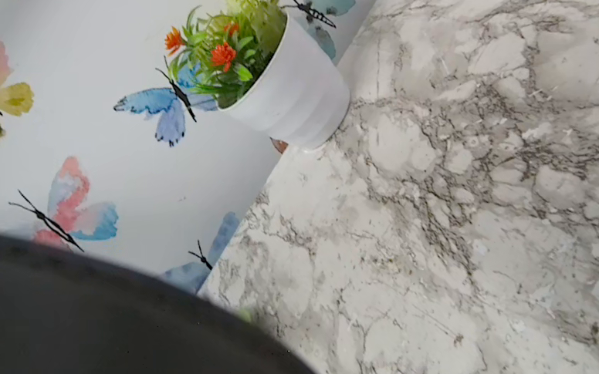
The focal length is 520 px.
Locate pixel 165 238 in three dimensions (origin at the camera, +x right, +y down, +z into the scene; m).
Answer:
(-0.178, 0.062, 0.704)

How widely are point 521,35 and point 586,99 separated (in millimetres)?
100

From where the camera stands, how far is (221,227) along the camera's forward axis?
0.728 metres

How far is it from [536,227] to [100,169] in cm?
51.0

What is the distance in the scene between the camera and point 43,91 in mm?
603

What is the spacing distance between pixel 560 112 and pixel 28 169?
1.867 ft

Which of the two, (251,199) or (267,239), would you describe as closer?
(267,239)

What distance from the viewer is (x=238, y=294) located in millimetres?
593

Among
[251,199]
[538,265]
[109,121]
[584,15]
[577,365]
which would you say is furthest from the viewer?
[251,199]

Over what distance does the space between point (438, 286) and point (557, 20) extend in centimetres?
21.8

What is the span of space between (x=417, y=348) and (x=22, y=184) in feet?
1.624

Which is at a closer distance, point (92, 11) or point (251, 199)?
point (92, 11)

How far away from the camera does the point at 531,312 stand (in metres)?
0.317

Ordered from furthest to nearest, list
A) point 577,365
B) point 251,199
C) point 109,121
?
point 251,199 → point 109,121 → point 577,365

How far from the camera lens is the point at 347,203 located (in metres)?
0.510

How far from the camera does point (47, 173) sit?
630 mm

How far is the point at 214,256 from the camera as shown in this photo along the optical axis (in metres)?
0.736

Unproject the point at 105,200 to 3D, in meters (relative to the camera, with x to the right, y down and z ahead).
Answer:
(-0.245, 0.014, 0.663)

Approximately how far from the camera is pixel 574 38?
1.245ft

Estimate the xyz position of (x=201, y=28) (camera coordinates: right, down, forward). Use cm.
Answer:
(-10.3, -15.7, 53.6)

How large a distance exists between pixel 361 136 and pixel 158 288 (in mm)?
493

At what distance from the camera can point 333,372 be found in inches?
16.74

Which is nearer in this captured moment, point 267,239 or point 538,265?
point 538,265
